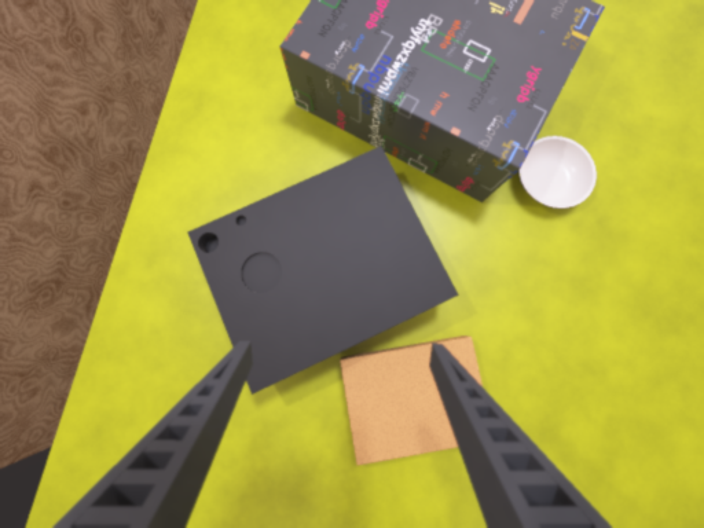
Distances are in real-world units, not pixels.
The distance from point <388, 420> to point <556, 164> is 13.7 in.
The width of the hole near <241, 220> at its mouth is 0.4 in.
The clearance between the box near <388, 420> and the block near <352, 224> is 0.4 in.
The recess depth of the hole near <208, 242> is 0.7 in.
